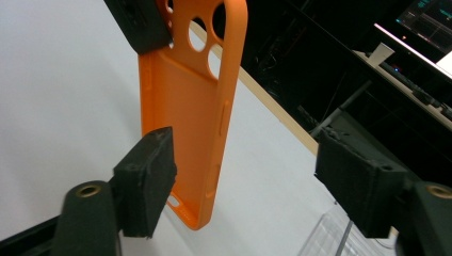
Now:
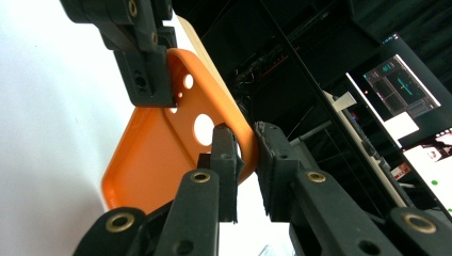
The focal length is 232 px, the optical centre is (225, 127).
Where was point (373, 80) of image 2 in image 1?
[409, 21]
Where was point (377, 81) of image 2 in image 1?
[415, 21]
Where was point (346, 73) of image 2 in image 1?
[375, 23]
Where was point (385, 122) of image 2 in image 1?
[436, 63]
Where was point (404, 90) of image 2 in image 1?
[451, 20]
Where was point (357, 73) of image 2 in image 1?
[388, 19]
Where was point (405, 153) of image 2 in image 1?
out of view
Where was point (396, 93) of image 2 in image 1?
[442, 27]
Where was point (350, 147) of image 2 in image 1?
[401, 103]
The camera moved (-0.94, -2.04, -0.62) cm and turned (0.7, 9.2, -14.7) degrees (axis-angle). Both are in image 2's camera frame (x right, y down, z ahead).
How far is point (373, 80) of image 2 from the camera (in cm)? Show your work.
Same point in image 1: (409, 21)
Lens distortion: small
With the camera's turn undone = (409, 21) rotated by (-0.7, -9.2, 14.7) degrees = (372, 76)
Shift in y = 76 - 80 = -4 px, too small to triangulate
Depth ~ 141.9 cm
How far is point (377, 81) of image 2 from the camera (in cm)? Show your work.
Same point in image 1: (415, 21)
Lens distortion: small
With the camera's turn undone = (415, 21) rotated by (-0.7, -9.2, 14.7) degrees = (376, 77)
Shift in y = 77 - 81 = -4 px, too small to triangulate
Depth ~ 140.8 cm
